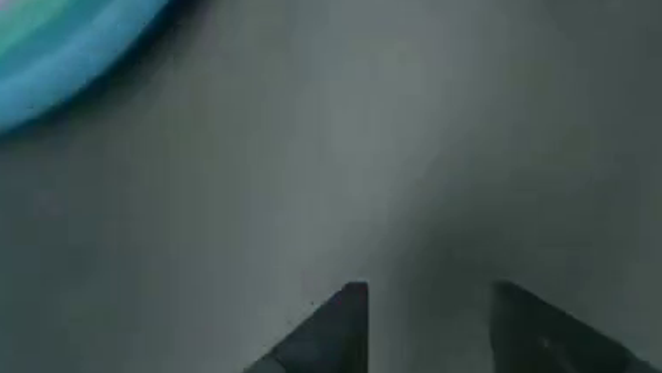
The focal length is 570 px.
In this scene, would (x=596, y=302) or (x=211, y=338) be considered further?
(x=211, y=338)

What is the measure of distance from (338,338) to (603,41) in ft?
0.60

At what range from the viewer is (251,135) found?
229 millimetres

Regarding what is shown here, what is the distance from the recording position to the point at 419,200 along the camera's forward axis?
21.6cm

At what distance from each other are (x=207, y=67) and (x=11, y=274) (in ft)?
0.39

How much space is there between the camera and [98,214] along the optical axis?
23.8 cm

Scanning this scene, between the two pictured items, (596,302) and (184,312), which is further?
(184,312)

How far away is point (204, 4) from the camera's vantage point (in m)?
0.23

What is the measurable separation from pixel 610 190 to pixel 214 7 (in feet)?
0.56

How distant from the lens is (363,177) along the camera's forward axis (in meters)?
0.22

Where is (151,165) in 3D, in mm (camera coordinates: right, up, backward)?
(-72, 8, -235)

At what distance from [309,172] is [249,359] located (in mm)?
77

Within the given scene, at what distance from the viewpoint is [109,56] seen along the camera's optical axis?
0.712 ft

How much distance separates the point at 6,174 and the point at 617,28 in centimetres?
25.2

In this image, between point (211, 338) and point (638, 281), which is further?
point (211, 338)

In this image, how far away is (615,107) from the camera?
205 millimetres

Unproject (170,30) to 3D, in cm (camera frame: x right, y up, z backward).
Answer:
(-6.4, 6.3, -23.7)

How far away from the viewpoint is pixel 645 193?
20.2 centimetres

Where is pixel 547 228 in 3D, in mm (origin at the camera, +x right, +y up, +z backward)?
(81, -16, -207)

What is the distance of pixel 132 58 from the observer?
0.24 metres

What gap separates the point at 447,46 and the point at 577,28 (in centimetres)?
4.9
